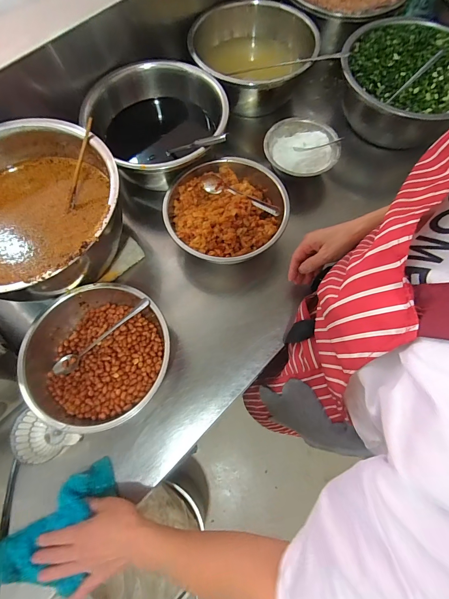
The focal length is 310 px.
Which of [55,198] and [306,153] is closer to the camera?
[55,198]

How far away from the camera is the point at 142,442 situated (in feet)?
1.593

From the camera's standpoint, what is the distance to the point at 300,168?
0.633 meters

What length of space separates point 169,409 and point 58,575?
238 millimetres

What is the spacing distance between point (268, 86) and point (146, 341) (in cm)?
53.5

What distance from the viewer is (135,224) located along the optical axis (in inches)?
24.98

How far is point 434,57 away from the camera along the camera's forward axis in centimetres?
62.6

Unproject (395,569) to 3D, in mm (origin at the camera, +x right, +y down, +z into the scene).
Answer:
(89, 142, 164)

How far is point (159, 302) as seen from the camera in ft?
1.821

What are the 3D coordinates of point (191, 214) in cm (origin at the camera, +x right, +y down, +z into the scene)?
(-5.7, -14.6, 54.2)

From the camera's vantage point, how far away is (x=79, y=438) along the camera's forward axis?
0.424m

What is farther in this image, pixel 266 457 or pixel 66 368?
pixel 266 457

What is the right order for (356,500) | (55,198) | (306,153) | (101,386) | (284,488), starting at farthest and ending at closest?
1. (284,488)
2. (306,153)
3. (55,198)
4. (101,386)
5. (356,500)

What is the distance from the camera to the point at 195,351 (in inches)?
20.84

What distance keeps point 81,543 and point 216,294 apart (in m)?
0.396

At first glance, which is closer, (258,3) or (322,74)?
(258,3)

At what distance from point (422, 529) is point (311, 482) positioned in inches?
46.90

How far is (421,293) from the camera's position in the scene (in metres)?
0.187

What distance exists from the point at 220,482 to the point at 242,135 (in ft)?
3.813

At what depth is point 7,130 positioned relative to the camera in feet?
1.666

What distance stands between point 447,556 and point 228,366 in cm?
39.5

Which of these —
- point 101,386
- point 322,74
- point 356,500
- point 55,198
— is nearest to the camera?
point 356,500

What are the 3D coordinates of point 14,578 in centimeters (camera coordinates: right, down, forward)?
(-27.8, 36.9, 41.5)
